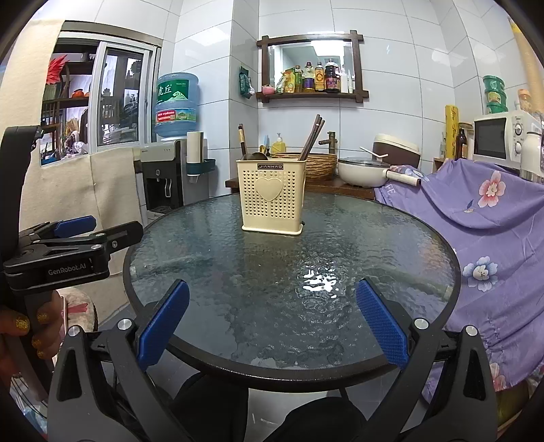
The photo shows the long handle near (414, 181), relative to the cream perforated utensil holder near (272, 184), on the right.
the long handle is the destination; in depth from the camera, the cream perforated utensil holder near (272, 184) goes farther
